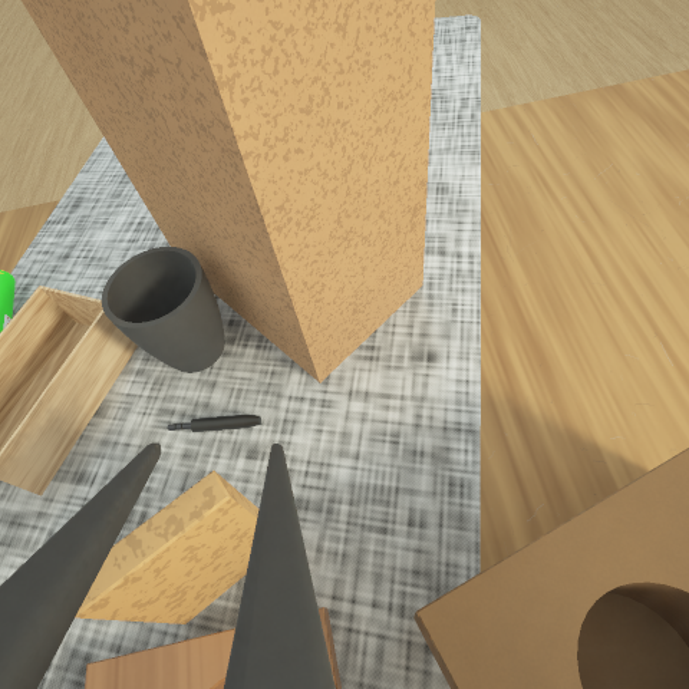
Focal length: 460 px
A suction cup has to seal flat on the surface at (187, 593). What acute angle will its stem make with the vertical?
90 degrees
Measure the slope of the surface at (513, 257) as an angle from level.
0 degrees
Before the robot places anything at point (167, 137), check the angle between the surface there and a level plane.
90 degrees
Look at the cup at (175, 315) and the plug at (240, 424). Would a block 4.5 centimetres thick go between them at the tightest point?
No
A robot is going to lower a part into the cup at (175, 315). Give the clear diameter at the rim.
4.5 centimetres
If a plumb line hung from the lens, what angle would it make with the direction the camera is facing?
33 degrees
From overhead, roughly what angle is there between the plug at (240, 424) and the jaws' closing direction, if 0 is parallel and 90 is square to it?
1 degree
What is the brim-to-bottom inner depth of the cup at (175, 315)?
5.3 centimetres
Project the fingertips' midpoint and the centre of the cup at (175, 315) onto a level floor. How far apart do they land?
11.4 centimetres
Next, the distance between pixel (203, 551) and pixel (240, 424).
8.5 centimetres
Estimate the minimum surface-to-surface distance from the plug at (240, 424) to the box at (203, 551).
4.8 centimetres
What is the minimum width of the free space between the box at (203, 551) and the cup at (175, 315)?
8.8 centimetres
